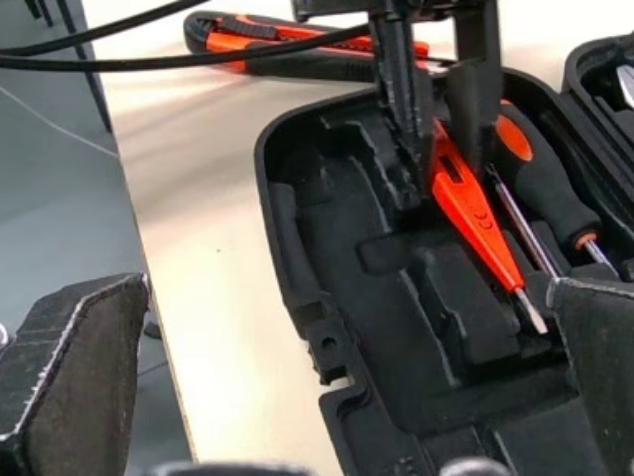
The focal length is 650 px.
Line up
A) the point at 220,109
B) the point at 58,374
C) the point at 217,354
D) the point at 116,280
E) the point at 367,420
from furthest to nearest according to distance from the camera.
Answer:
1. the point at 220,109
2. the point at 217,354
3. the point at 367,420
4. the point at 116,280
5. the point at 58,374

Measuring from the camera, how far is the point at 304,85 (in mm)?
350

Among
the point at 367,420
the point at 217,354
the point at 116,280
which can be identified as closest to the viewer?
the point at 116,280

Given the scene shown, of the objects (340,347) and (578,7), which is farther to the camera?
(578,7)

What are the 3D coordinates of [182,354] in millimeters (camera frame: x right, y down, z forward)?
(-52, 44, 250)

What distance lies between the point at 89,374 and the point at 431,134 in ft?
0.663

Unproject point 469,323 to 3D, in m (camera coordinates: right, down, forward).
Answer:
(0.053, 0.030, 0.229)

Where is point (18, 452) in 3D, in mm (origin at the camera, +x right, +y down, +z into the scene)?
(-27, 19, 57)

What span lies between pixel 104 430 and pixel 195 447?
0.159 meters

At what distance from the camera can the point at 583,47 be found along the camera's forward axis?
318mm

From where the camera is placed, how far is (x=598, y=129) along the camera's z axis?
28.5 centimetres

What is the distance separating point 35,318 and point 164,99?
0.292 m

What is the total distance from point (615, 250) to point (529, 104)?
0.277ft

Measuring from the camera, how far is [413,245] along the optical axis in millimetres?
271

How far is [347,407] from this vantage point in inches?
8.21

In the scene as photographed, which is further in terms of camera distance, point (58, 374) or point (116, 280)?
point (116, 280)

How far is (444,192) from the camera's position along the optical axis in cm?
26.3

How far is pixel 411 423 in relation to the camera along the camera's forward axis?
22.1cm

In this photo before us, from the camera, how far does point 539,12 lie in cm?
38.0

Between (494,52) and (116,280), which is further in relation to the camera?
(494,52)

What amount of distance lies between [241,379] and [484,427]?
8.8cm

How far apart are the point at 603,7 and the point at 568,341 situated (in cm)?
34.1

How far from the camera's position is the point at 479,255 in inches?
9.84
